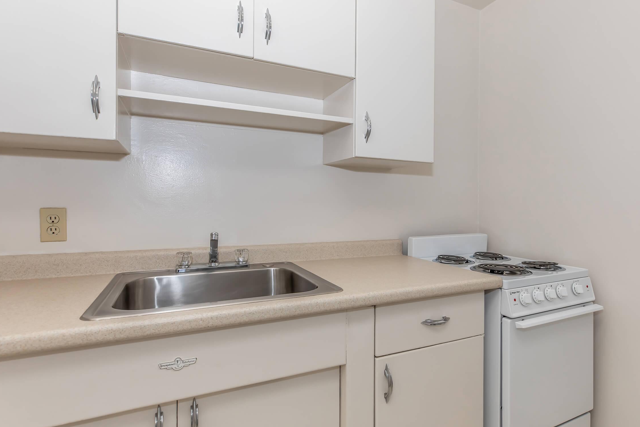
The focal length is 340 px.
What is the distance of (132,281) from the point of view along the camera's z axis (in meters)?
1.24

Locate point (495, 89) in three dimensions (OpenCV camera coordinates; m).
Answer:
(1.08, -0.76, 2.07)

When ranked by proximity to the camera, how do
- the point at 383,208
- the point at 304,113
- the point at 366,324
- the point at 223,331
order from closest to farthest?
the point at 223,331
the point at 366,324
the point at 304,113
the point at 383,208

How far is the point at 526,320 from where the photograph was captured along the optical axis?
4.15 feet

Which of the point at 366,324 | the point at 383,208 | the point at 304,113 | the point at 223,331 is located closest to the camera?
the point at 223,331

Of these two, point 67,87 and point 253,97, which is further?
point 253,97

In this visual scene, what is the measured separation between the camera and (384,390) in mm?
1123

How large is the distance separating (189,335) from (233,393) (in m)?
0.23

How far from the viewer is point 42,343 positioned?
743 mm

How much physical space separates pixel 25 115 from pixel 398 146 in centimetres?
134

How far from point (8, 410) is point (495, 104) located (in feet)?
8.11

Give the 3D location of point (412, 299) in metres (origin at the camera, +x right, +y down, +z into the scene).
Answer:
(0.32, 0.30, 1.15)

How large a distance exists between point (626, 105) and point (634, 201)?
417 mm

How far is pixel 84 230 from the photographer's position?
134 cm

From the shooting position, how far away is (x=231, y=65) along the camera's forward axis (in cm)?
133

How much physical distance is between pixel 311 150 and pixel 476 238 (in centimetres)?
113

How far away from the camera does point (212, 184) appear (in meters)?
1.52

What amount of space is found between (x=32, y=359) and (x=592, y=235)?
2095mm

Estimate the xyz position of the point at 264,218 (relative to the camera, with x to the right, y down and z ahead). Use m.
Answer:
(-0.27, 0.02, 1.62)

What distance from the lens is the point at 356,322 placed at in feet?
3.57

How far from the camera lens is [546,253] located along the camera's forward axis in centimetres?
174

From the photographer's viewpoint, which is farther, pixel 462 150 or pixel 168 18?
pixel 462 150
